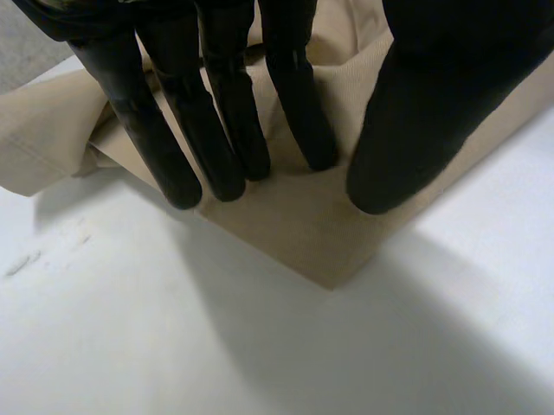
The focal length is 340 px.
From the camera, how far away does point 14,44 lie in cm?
59.3

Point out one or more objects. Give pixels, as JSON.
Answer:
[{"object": "shorts", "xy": [299, 234]}]
